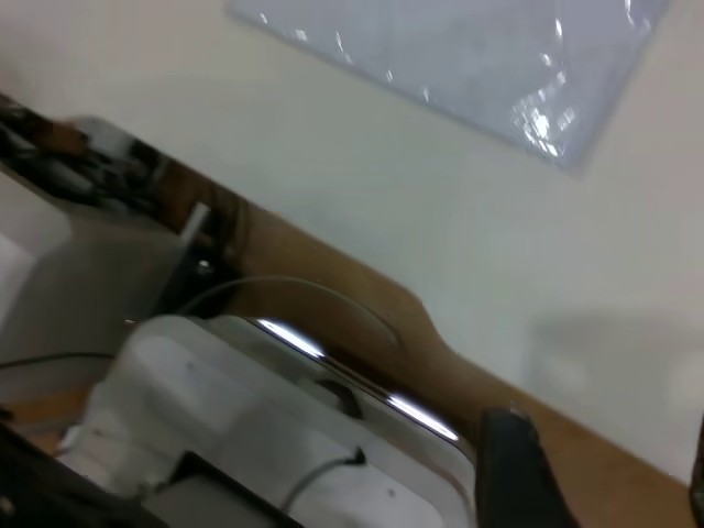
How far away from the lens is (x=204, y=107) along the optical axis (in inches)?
22.43

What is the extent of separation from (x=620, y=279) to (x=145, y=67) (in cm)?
42.6

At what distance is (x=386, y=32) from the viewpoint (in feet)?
1.74

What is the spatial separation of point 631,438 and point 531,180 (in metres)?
0.20

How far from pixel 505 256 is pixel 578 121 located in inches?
4.35

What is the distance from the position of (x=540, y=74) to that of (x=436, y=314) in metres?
0.19

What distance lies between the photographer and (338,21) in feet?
1.77

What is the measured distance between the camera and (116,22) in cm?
59.6

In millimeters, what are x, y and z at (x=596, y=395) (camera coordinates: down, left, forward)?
(90, -178, 480)

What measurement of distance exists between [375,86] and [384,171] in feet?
0.22

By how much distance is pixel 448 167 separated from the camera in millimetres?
514

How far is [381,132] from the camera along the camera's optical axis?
529 millimetres

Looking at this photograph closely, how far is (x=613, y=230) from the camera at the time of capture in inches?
18.97

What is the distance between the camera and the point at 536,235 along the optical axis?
19.51 inches

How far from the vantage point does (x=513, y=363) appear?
496mm

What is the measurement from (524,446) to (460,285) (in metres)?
0.41

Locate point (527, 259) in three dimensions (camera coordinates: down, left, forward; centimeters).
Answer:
(-0.8, -13.4, 49.6)

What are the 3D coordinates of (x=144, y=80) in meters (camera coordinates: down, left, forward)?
(-0.164, 0.175, 0.586)
